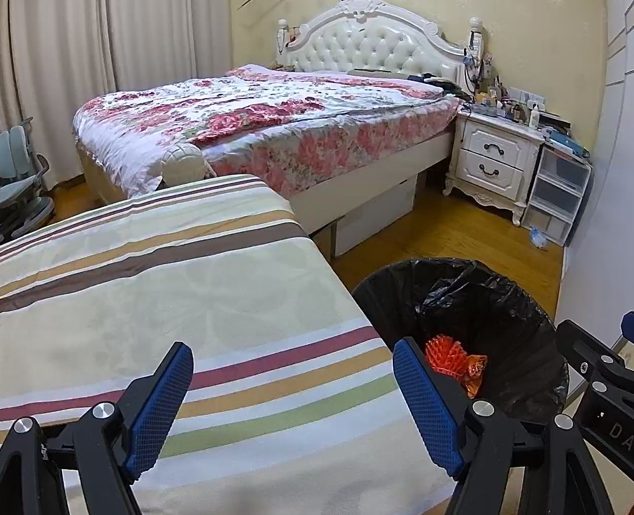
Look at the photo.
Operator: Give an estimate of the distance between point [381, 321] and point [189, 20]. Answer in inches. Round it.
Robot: 127
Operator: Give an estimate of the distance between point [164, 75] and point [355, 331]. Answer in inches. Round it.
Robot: 121
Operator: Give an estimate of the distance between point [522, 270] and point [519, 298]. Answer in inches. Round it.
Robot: 46
